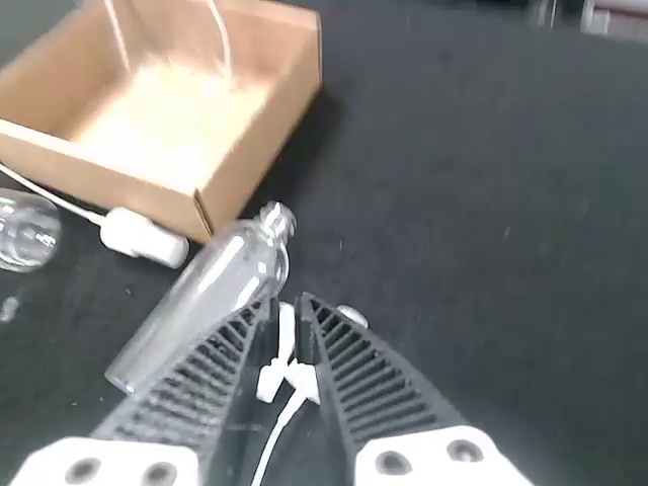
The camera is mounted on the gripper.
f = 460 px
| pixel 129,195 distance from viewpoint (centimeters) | 22.3 |
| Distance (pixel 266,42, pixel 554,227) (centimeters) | 19.3 |
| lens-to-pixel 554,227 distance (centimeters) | 23.4 |
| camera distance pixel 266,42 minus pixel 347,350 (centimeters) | 17.2 |
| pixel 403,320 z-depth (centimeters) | 21.4 |
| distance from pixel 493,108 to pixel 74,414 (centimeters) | 27.3 |
